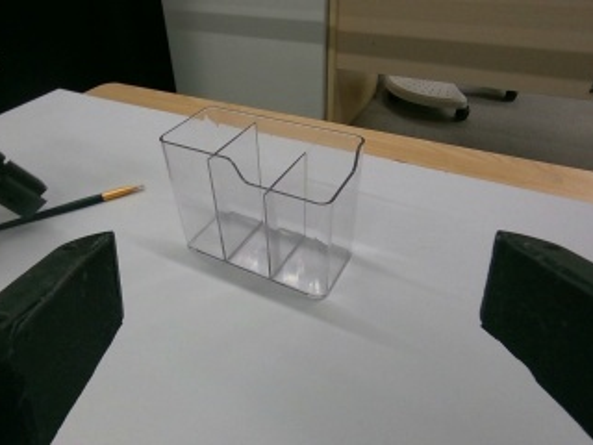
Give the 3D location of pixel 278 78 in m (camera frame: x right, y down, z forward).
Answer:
(-0.071, -0.563, 1.575)

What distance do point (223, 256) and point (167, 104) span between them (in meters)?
0.39

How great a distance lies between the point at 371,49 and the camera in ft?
4.59

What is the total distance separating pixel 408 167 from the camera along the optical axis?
0.42 m

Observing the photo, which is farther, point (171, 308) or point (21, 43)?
point (21, 43)

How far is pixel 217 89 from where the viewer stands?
171.6cm

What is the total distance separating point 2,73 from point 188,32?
0.70 metres

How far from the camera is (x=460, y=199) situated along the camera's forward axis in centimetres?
37.8

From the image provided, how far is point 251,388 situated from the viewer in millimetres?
235

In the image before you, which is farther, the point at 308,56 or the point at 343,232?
the point at 308,56

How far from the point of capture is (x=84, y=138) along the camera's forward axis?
490mm

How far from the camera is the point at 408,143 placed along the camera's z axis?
496 mm

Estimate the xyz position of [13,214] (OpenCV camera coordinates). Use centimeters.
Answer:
(-27.6, -0.8, 37.1)

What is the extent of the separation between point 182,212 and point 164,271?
5.0 cm

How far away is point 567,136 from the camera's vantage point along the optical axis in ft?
5.52

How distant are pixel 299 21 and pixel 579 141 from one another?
1.18 m

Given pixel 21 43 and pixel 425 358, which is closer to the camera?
pixel 425 358

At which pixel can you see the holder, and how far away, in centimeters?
[271, 195], 24.6 centimeters
